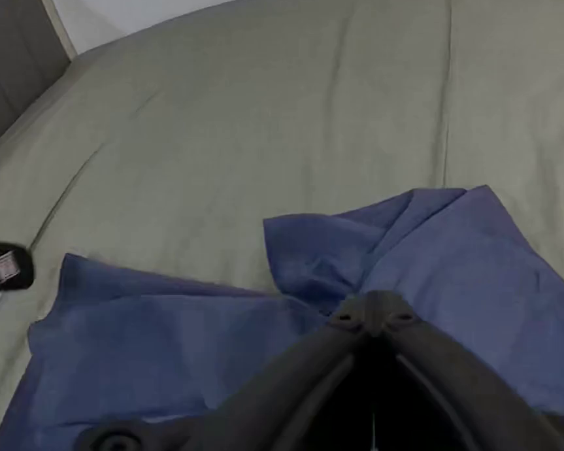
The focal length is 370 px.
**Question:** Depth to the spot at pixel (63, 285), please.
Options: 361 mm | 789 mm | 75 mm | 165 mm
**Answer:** 361 mm

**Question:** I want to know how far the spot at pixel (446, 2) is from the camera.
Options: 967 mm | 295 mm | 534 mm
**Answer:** 534 mm

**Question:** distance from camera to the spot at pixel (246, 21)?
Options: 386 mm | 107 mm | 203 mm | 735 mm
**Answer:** 735 mm

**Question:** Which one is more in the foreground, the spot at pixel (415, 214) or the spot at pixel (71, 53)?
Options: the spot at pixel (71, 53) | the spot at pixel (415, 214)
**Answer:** the spot at pixel (415, 214)

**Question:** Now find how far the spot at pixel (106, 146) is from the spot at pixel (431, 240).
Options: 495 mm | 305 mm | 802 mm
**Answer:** 495 mm

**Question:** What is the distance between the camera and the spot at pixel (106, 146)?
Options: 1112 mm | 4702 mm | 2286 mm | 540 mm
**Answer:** 540 mm

